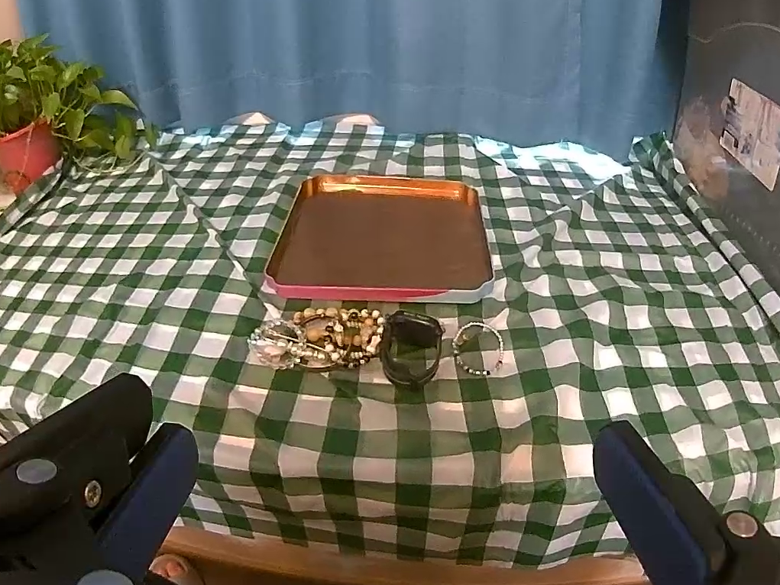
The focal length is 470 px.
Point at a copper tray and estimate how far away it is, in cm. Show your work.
Position in the image: (357, 236)
Edges: (281, 235), (487, 242)
Size in the image = sqrt((487 - 281)**2 + (242 - 235)**2) = 206 px
Real size ~ 26.1 cm
Distance = focal length * real size / size in the image = 470 * 26.1 / 206 = 59.5 cm
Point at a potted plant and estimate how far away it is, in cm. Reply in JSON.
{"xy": [22, 108], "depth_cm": 58.6}
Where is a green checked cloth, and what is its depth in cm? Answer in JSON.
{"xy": [625, 305], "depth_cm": 48.5}
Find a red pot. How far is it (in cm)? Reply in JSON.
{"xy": [22, 153], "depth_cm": 60.2}
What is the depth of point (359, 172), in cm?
70.9
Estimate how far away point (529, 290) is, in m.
0.509
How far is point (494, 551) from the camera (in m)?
0.377
